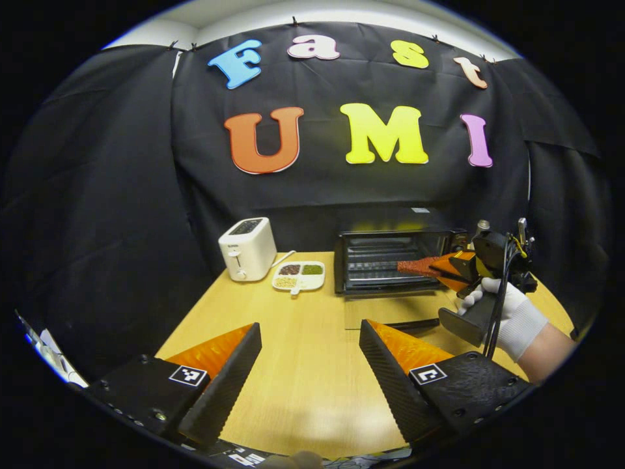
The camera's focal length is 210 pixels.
Checking point [143, 315] against point [406, 329], the one with less depth is point [406, 329].
The straight-line distance between point [406, 329] and point [443, 155] is 74.3 cm.
The real-world distance between point [394, 237] and point [361, 290] is approximately 17.2 cm.
Relative to the camera, point [318, 370] sits at a depth of 29.8 cm.
The distance between the lens and point [443, 155] is 66.3 cm.
Point [394, 237] appears at a camera distance of 42.9 cm.
